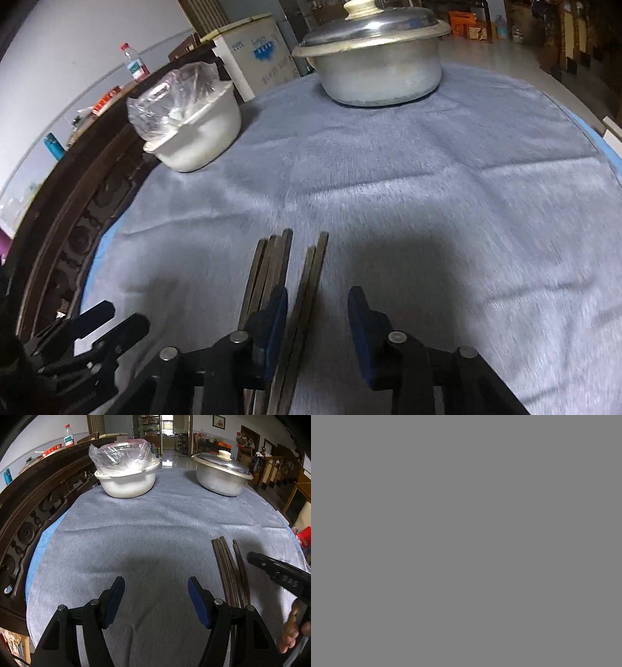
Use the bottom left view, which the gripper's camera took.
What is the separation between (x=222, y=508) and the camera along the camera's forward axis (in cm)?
26.4

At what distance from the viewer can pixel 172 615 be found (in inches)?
5.35

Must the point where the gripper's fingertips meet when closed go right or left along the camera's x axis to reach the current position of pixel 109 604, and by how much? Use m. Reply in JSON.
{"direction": "left", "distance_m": 0.032}

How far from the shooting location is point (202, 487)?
331mm

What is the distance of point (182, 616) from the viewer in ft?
0.44

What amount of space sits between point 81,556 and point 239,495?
0.51 m

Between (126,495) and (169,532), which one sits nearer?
(169,532)

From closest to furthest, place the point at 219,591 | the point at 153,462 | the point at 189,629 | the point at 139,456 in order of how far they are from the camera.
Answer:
the point at 189,629, the point at 219,591, the point at 139,456, the point at 153,462

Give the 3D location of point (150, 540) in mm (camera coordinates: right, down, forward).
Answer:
(-8, -13, 207)

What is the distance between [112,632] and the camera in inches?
4.76

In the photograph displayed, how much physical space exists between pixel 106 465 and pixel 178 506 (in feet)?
0.66

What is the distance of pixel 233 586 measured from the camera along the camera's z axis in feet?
0.49

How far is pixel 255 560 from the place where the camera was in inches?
5.14

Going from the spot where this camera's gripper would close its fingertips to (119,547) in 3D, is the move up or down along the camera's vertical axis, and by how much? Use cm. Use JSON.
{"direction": "up", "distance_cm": 3.6}

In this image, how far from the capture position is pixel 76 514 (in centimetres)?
26.9

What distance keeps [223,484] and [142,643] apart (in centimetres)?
40.9

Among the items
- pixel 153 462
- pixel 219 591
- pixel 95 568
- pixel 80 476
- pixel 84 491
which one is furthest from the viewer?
pixel 84 491

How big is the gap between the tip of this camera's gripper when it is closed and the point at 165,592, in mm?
38

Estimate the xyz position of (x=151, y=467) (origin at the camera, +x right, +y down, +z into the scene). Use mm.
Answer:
(-9, -190, 235)

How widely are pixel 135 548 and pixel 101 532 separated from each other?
84mm

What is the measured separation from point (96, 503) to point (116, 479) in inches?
4.04

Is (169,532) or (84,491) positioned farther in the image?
(84,491)

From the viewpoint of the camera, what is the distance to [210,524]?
228mm

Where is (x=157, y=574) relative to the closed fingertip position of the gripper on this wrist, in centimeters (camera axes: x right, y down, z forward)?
(0.4, 0.3, 4.1)

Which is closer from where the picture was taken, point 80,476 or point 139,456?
point 139,456

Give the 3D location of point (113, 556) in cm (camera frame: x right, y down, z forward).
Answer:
(-7.0, 1.4, 19.1)

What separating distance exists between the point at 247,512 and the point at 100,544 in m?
0.39
